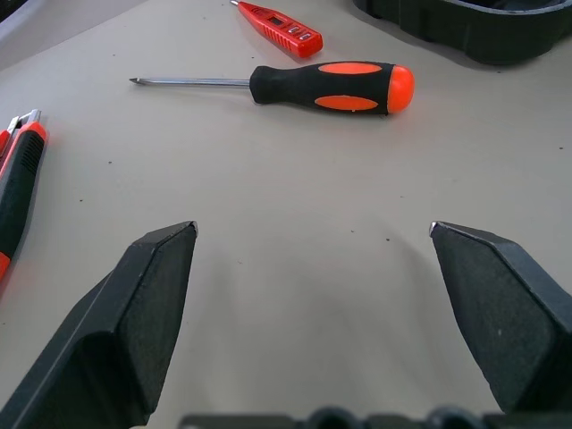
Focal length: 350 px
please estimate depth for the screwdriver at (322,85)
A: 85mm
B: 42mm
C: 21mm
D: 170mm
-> D
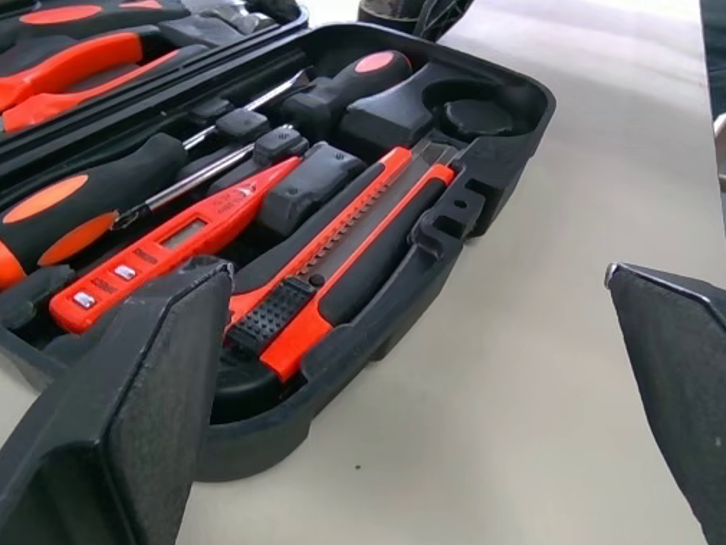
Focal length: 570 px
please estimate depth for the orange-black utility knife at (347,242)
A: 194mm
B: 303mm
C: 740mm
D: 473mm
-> A
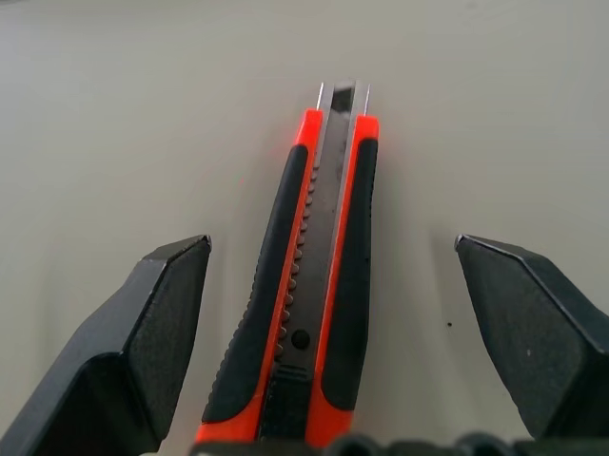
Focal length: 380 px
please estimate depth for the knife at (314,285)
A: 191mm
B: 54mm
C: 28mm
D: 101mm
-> D
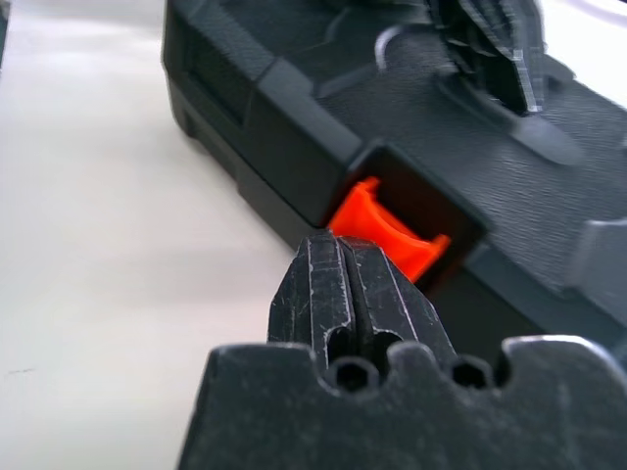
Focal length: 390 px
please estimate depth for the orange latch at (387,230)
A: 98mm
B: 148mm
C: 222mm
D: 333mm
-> A
